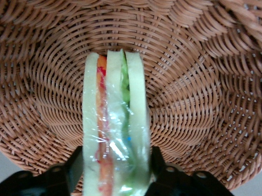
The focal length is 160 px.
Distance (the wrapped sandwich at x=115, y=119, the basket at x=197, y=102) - 9.2 cm
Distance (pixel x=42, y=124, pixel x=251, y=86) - 23.7 cm
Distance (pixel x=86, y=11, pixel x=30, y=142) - 17.8 cm
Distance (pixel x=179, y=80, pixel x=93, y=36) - 8.8 cm
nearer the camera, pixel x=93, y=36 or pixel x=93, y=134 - pixel x=93, y=134
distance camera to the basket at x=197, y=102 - 16.6 cm
